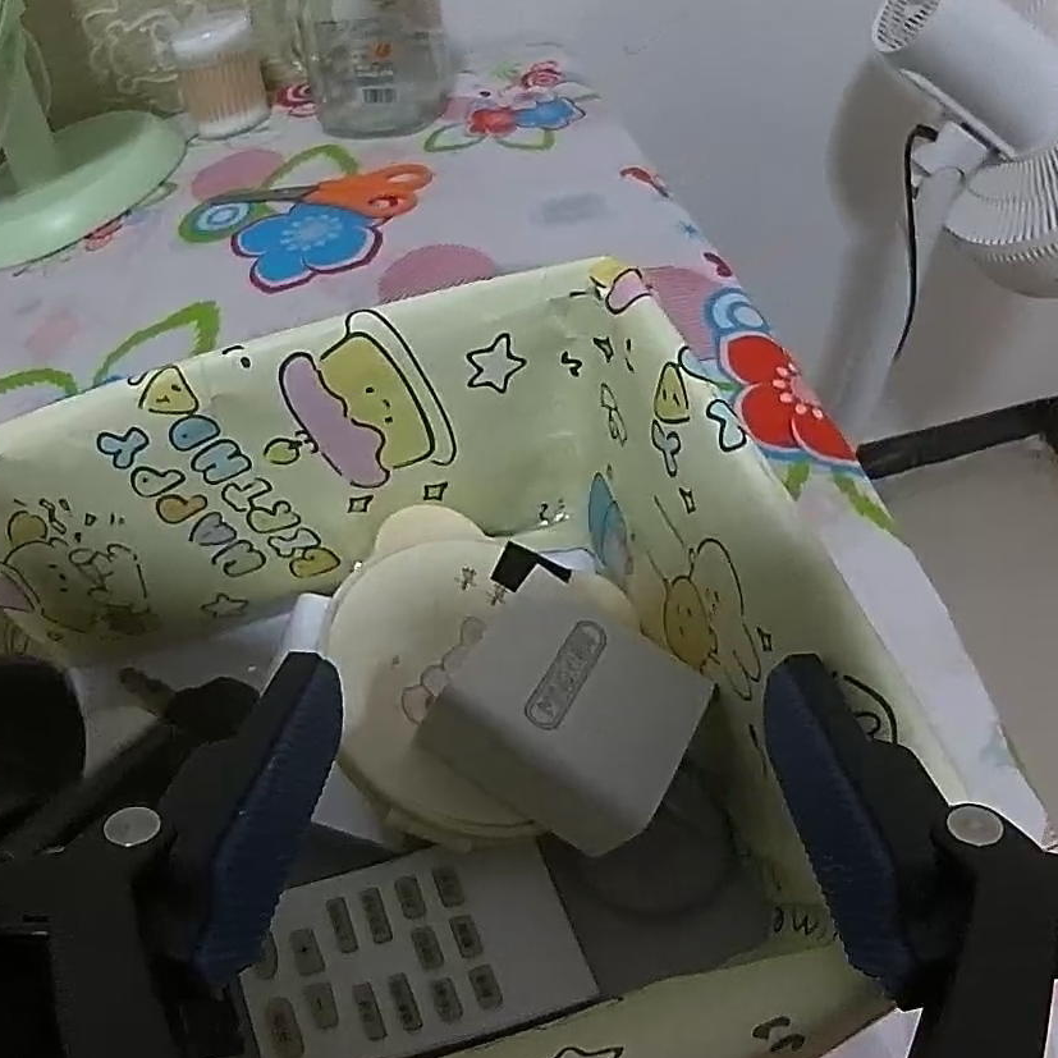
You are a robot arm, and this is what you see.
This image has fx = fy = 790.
Sorting by position in the frame with the highest in the image listed first, which of the remote or the white charger comes first? -> The white charger
If y counts upward from the bottom of the image, does max(y of the white charger, y of the remote) equal the y of the white charger? -> Yes
